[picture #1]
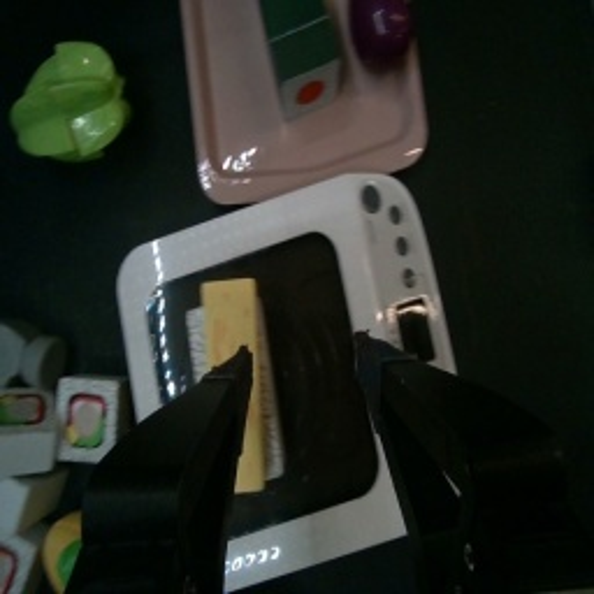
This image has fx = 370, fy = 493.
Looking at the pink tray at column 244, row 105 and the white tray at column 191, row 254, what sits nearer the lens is the white tray.
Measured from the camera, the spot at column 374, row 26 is 23.3 cm away.
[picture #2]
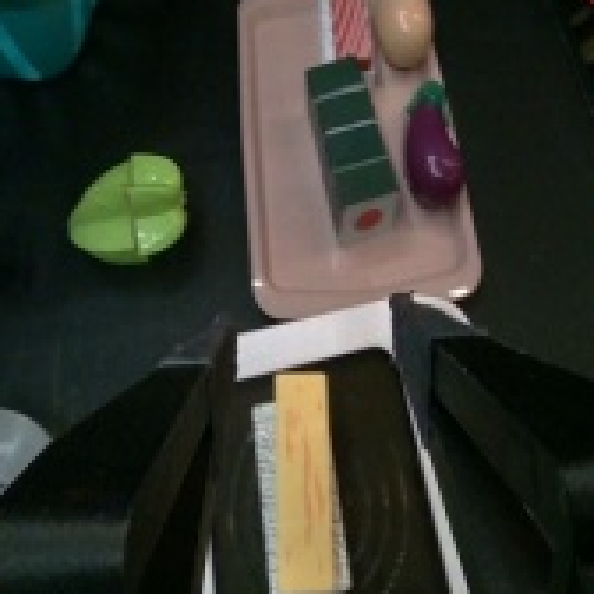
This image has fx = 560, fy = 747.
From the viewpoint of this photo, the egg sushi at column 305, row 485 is 26.1 cm away.
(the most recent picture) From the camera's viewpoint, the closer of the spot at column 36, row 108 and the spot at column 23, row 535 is the spot at column 23, row 535.
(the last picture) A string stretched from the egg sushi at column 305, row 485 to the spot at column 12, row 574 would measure 19.8 cm.
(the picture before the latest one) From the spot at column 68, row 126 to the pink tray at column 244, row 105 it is 11.0 cm.
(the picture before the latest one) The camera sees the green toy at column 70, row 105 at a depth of 21.8 cm.
